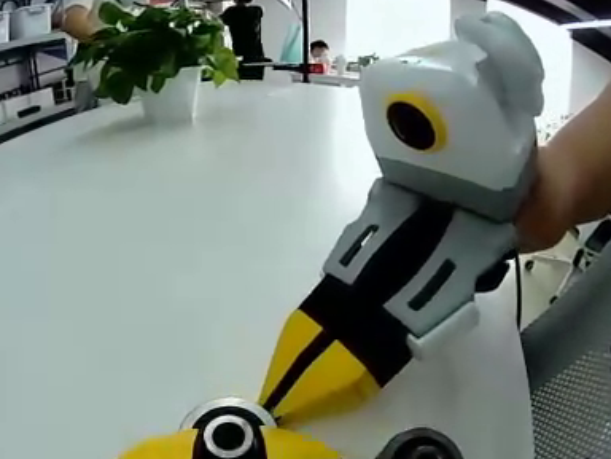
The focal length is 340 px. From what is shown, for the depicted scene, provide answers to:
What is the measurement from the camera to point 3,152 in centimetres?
59.0

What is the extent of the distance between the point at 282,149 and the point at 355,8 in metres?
5.292

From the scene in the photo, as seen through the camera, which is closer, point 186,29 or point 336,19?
point 186,29

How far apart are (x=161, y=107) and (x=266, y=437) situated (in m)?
0.735

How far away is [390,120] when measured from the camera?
0.399 feet

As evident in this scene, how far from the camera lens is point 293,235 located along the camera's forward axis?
0.290m

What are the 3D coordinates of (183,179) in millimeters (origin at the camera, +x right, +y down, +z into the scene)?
(-145, -64, 388)

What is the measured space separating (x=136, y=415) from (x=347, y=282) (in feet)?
0.393

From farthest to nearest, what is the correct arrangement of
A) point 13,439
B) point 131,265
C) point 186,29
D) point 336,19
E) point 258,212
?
point 336,19
point 186,29
point 258,212
point 131,265
point 13,439

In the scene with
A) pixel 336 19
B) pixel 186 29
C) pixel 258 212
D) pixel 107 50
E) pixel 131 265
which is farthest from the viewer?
pixel 336 19

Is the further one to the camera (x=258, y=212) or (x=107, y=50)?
(x=107, y=50)

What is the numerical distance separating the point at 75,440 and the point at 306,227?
0.246m

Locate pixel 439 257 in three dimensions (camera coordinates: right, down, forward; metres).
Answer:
(0.056, 0.010, 0.131)

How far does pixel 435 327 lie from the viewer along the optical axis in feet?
0.388

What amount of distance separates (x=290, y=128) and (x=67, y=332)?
1.872ft

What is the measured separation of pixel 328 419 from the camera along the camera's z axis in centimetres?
14.3

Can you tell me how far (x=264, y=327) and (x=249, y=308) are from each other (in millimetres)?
19

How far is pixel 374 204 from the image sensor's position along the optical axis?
16.8 cm

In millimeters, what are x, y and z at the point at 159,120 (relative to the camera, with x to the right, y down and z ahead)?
(-318, -259, 690)

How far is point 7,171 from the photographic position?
1.469ft

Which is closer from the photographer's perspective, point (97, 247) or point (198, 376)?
point (198, 376)

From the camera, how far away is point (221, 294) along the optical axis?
0.214 meters

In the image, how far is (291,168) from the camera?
0.445m
